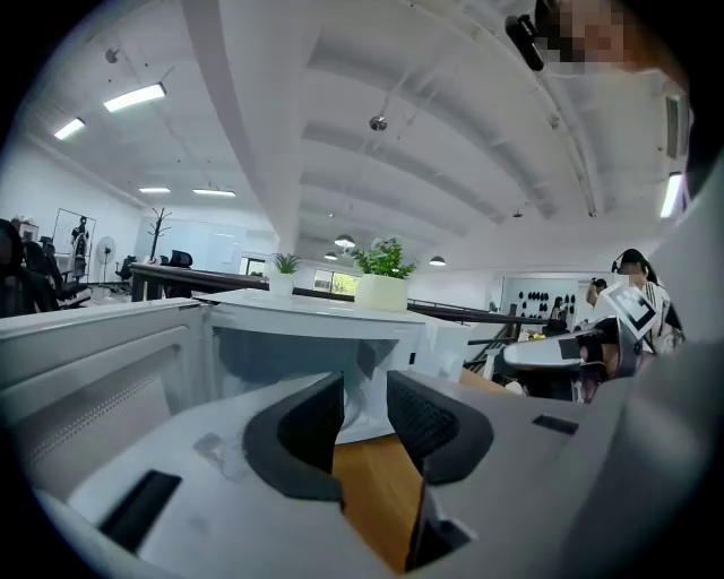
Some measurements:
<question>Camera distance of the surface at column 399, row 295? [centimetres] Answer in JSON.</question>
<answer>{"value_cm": 37.8}</answer>
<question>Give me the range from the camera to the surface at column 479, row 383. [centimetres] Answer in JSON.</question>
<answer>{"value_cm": 54.0}</answer>
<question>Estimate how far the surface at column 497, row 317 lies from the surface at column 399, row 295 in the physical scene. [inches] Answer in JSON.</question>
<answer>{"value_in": 50.7}</answer>
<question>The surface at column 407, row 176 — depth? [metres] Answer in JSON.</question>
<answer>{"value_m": 3.265}</answer>
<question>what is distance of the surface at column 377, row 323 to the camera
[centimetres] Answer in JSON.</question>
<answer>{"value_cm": 25.2}</answer>
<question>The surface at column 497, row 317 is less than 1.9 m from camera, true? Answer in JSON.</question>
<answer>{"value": true}</answer>
